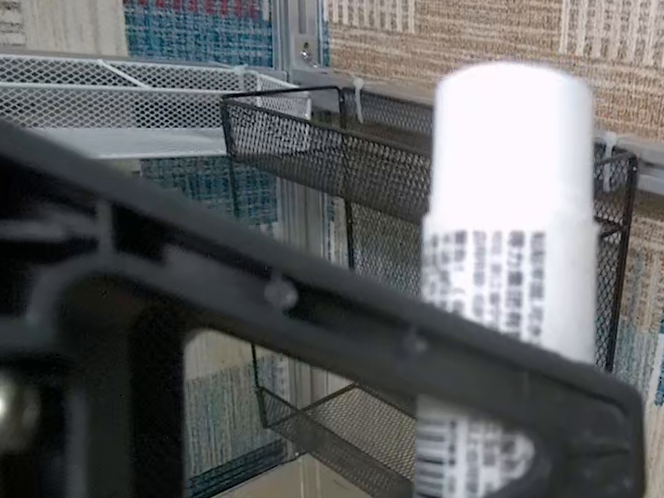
the spot at pixel (229, 72) depth from viewpoint: 71.8cm
the spot at pixel (580, 354) depth from viewpoint: 8.4cm
the spot at pixel (190, 267) depth (from camera): 7.2cm
camera-to-spot at pixel (237, 134) distance: 62.6cm
depth order the spot at pixel (466, 245) vs the spot at pixel (639, 211) - farther: the spot at pixel (639, 211)
camera range to the spot at pixel (215, 15): 72.6cm
